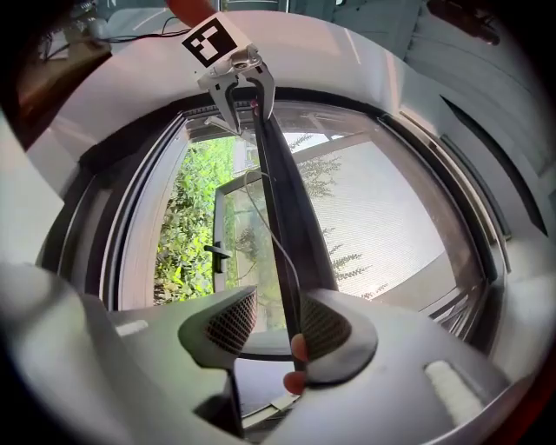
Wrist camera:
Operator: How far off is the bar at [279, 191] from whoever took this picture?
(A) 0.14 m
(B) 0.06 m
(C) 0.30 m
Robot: A
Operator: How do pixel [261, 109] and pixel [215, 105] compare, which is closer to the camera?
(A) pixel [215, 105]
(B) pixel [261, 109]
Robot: B
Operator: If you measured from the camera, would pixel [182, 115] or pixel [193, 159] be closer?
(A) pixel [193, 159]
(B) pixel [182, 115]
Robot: B
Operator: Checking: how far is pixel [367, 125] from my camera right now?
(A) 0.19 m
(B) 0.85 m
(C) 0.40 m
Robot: C
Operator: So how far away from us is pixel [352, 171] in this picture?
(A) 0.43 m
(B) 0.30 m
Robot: A
